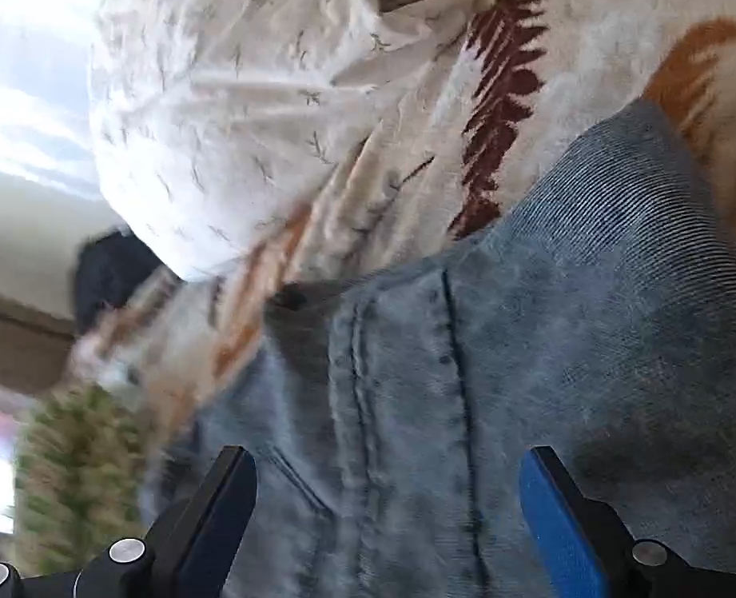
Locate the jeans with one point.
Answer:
(504, 399)

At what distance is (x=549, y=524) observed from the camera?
0.300ft

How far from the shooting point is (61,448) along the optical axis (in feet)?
1.596

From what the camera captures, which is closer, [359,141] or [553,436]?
[553,436]

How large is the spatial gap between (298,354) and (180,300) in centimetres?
35.8

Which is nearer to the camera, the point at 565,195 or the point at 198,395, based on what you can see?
the point at 565,195

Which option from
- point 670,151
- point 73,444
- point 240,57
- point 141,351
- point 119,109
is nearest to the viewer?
point 670,151

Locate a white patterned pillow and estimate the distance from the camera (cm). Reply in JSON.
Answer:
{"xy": [240, 87], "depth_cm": 32.1}

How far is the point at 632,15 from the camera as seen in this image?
0.591 feet

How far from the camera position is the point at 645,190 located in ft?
0.389

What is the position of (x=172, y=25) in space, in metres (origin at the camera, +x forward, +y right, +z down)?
(0.339, -0.163, -0.228)

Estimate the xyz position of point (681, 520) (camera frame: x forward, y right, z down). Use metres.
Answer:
(0.092, 0.076, 0.053)

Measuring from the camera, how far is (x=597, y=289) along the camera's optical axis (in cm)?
13.1

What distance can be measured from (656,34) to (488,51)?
115mm

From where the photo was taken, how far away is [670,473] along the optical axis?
0.327 feet

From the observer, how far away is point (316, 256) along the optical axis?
34.1 centimetres

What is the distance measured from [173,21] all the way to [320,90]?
15.6cm

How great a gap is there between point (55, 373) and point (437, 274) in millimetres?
1255

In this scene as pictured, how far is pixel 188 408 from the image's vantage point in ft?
1.512
